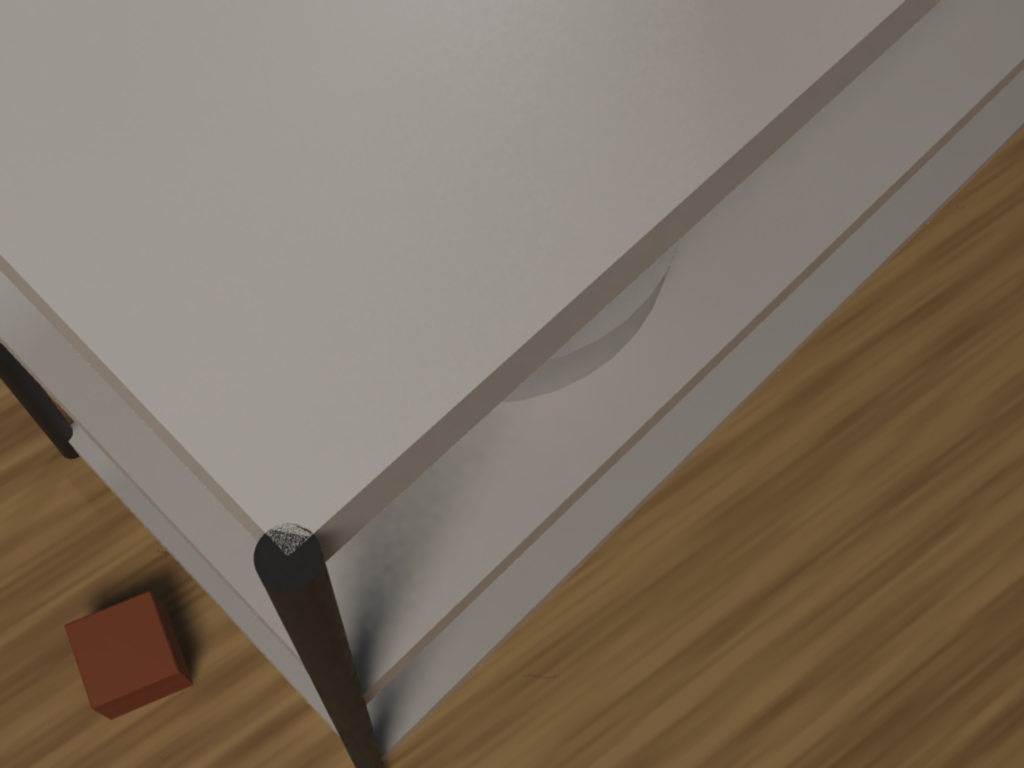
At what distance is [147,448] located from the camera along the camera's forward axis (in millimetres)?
327

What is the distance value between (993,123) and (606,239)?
419 millimetres

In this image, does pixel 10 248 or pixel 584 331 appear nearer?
pixel 10 248

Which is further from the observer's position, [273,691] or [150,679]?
[273,691]

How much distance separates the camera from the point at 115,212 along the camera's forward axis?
18.6 cm

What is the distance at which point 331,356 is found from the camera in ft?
0.591

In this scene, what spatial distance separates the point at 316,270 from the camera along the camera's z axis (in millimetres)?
185

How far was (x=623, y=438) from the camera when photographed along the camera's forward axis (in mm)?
335

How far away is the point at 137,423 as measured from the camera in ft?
1.078

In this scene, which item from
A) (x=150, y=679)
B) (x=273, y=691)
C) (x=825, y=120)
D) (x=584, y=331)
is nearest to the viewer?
(x=584, y=331)

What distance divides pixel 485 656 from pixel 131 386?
12.02 inches

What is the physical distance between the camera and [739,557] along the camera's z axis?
19.53 inches

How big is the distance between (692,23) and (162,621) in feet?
1.033

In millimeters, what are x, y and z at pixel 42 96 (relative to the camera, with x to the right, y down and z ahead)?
(-68, -42, 192)

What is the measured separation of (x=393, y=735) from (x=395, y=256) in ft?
0.972

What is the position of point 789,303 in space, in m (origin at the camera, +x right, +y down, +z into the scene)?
(0.108, -0.031, 0.517)

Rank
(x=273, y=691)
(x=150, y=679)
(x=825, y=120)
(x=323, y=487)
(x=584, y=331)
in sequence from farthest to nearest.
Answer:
(x=273, y=691) > (x=150, y=679) > (x=825, y=120) > (x=584, y=331) > (x=323, y=487)

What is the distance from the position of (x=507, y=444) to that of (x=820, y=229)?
10.7 centimetres

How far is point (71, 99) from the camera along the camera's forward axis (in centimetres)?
19.2

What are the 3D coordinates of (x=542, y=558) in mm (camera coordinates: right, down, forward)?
(11, 62, 474)

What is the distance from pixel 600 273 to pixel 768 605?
32.9 centimetres

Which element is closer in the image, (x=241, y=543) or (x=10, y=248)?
(x=10, y=248)

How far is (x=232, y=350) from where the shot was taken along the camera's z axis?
0.589 ft
